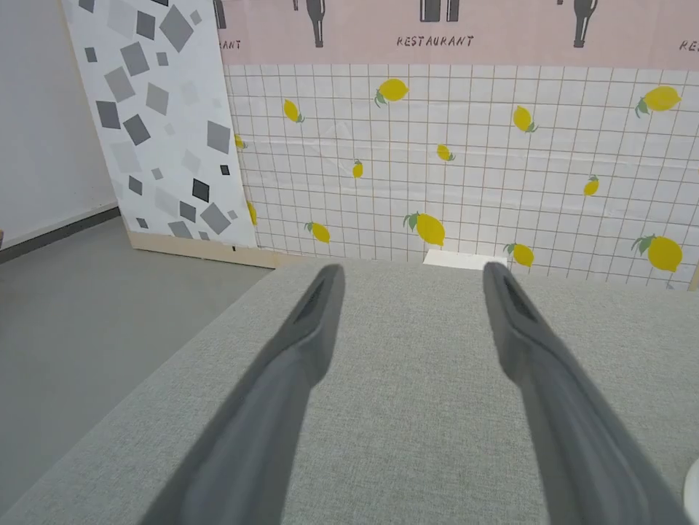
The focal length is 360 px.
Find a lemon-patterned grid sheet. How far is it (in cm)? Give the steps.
Location: (549, 166)
Edges: (482, 253), (493, 66)
Span in the image = √((493 - 482)² + (253 - 66)²) = 187 px
Real span ≈ 46.4 cm
Distance = focal length × real span / span in the image = 360 × 46.4 / 187 = 89.3 cm
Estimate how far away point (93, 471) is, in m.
0.227
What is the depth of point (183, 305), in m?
1.026
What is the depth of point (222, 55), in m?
0.917
